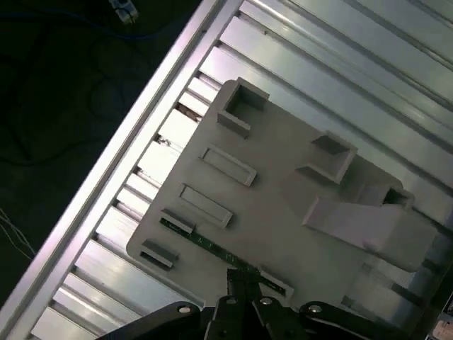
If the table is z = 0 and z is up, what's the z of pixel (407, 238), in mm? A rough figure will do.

~145 millimeters

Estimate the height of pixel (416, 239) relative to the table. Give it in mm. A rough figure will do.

~146 millimeters

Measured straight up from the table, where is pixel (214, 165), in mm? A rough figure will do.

~16 millimeters

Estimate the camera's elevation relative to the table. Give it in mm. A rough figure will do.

~292 millimeters

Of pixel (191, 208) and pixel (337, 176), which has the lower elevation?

Pixel (191, 208)

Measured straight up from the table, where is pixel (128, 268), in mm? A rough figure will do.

~0 millimeters

